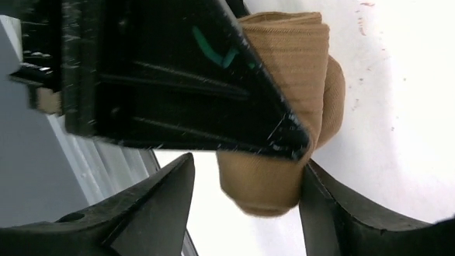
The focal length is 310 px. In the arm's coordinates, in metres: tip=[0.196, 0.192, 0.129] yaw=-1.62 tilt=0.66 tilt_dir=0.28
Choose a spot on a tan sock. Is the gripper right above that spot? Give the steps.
Tan sock: pixel (290, 41)
Spot straight below the gripper: (243, 160)
Error right in the image ~ 0.023 m
Error up in the image ~ 0.055 m
Image right, in the arm's axes = (cos(yaw), sin(yaw)) = (cos(-1.62), sin(-1.62)) = (-0.049, -0.999)
Image up, in the arm's axes = (-sin(yaw), cos(yaw)) = (0.999, -0.049)
Move = error right * image right + error up * image up = 0.023 * (-0.049, -0.999) + 0.055 * (0.999, -0.049) = (0.054, -0.026) m
Target = tip + move = (0.196, 0.192) + (0.054, -0.026) = (0.250, 0.166) m
Length of the move = sqrt(0.054**2 + (-0.026)**2) = 0.060 m
Lined up (within 0.02 m)? 0.060 >= 0.02, so no
